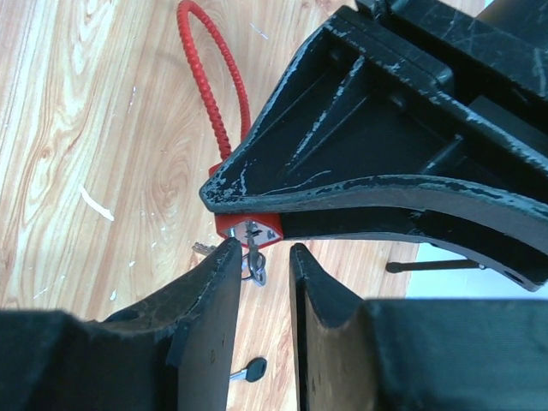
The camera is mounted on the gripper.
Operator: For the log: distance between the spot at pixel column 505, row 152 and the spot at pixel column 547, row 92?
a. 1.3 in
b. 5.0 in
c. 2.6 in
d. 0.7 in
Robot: d.
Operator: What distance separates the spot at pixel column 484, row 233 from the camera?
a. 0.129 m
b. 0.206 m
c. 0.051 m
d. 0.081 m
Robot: a.
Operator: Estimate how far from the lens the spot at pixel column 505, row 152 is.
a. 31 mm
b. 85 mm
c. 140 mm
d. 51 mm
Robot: b.
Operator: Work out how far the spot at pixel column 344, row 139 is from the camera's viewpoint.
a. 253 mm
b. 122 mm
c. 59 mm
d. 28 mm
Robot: b.
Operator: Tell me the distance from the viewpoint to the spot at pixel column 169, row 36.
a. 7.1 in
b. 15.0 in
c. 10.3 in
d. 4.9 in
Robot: c.
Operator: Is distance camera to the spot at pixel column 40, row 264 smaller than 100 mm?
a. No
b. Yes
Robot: a.
